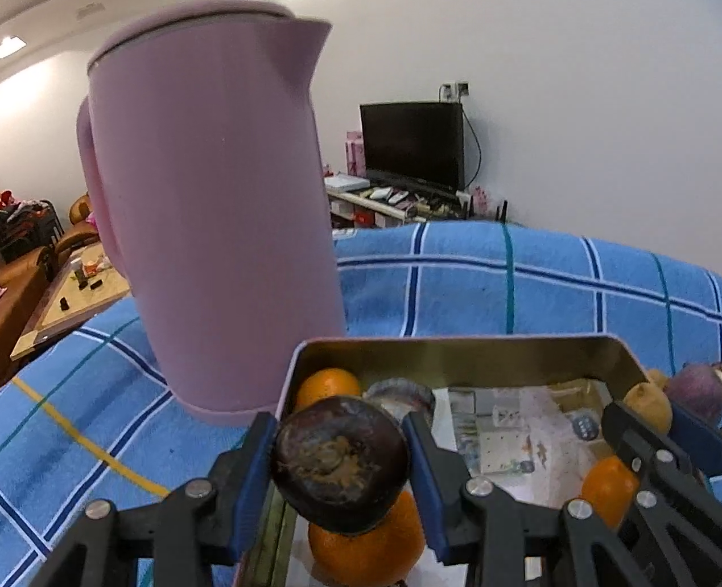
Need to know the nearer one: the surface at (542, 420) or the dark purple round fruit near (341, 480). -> The nearer one is the dark purple round fruit near (341, 480).
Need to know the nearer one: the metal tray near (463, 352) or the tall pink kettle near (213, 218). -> The nearer one is the tall pink kettle.
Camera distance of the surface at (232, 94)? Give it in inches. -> Depth: 4.9 in.
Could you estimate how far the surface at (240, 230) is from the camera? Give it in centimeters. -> Somewhere near 15.3 cm.
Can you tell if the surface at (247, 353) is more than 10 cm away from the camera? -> yes
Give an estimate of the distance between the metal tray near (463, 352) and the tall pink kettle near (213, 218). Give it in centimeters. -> Looks like 14.8 cm.
